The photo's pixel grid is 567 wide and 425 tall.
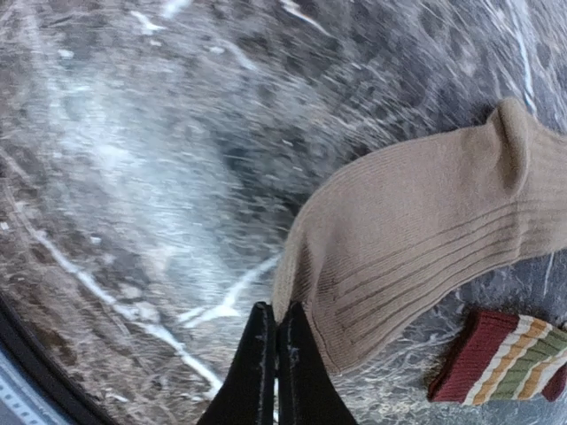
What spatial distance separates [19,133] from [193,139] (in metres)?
0.10

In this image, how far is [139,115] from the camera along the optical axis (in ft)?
0.40

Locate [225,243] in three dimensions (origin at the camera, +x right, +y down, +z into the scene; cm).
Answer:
(-2.2, 1.3, 13.5)

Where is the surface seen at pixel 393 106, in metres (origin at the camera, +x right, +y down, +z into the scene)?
(0.053, -0.047, 0.122)

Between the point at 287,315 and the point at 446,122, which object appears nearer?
the point at 287,315

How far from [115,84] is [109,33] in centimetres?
2.7

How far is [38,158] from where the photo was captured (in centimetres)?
12.3

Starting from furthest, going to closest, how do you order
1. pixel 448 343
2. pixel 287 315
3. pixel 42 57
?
pixel 448 343 > pixel 42 57 > pixel 287 315

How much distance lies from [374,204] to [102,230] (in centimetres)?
12.9

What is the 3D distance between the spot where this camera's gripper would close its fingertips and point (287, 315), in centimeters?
1.2

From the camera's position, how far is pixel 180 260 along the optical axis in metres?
0.14

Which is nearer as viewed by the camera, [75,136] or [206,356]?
[75,136]

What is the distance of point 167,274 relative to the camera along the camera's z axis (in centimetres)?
13.9

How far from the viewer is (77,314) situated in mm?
144

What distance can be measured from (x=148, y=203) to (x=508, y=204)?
0.590 feet

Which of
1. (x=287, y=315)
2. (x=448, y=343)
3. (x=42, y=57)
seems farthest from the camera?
(x=448, y=343)

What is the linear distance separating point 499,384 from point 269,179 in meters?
0.23

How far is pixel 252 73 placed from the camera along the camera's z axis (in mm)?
118

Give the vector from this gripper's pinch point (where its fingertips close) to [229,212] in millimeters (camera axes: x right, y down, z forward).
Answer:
(-21, -30, 51)

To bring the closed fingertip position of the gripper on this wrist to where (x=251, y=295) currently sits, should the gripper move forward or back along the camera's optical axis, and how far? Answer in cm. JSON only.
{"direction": "forward", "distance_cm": 6.1}

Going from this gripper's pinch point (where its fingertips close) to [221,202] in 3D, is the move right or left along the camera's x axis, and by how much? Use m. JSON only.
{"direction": "left", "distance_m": 0.025}

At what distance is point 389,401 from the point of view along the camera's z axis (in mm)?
164

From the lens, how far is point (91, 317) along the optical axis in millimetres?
144

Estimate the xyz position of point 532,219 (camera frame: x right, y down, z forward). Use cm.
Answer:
(14.5, 0.3, 12.9)

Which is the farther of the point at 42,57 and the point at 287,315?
the point at 42,57

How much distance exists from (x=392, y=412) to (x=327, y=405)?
0.584ft

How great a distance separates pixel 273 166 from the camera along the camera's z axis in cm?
12.8
